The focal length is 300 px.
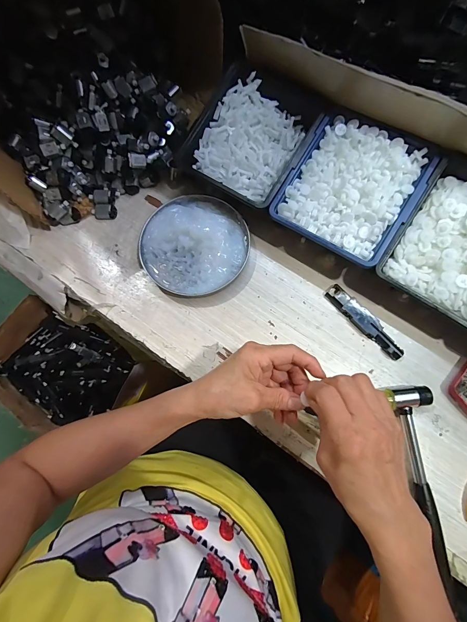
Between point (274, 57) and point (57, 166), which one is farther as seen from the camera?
point (57, 166)

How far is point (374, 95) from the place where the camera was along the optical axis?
356 mm

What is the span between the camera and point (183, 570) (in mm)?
221

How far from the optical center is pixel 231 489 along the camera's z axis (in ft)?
1.227

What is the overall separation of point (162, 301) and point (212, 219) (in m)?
0.127

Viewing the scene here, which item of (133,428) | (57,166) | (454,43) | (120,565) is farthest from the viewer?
(57,166)

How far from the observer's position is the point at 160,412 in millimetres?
270

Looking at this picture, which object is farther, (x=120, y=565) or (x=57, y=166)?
(x=57, y=166)

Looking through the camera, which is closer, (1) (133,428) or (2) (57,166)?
(1) (133,428)

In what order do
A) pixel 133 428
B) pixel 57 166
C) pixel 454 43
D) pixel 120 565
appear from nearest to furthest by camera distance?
1. pixel 120 565
2. pixel 133 428
3. pixel 454 43
4. pixel 57 166

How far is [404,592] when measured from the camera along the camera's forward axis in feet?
0.660

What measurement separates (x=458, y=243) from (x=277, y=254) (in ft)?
0.691

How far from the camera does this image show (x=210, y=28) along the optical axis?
0.365m

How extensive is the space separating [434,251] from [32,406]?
2.789ft

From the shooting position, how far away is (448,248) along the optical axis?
334 millimetres

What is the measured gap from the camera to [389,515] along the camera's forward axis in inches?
8.09

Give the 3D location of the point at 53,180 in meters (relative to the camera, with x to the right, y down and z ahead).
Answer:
(-0.238, -0.172, 0.401)

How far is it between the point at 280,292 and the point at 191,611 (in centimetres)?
31.3

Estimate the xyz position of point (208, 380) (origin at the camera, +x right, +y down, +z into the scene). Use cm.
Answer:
(-2.2, 6.2, 26.3)

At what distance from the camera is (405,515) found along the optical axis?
20.7 cm

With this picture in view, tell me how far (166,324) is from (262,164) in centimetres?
24.9

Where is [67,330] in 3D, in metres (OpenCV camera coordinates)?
(-0.411, 0.048, 0.747)

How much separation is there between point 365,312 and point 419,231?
0.360 feet
